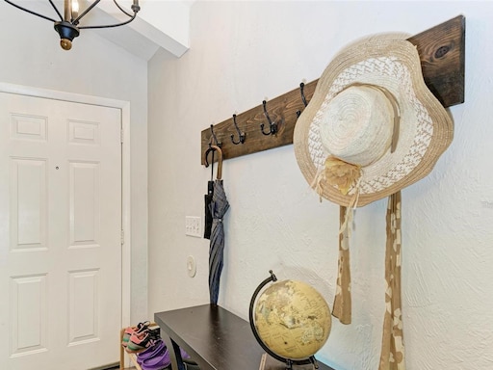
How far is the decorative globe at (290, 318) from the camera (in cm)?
71.4
